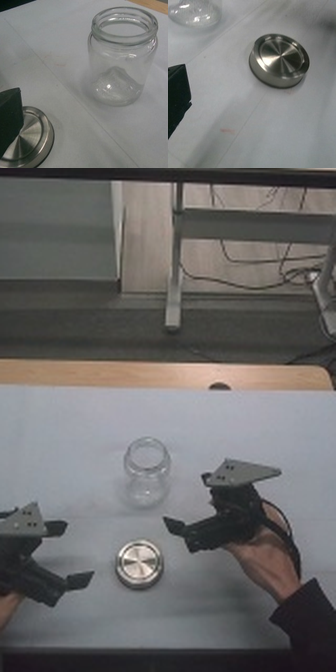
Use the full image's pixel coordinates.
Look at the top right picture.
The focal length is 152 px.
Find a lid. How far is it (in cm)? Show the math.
Pixel: (279, 60)
Edge pixels: (252, 48), (304, 74)
Size in pixels = sqrt((304 - 252)^2 + (74 - 48)^2) = 58 px
True size ≈ 6.8 cm
Distance = focal length * true size / size in pixels = 152 * 6.8 / 58 = 17.8 cm
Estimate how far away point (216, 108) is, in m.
0.149
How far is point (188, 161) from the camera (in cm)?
12.1
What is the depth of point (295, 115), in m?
0.165
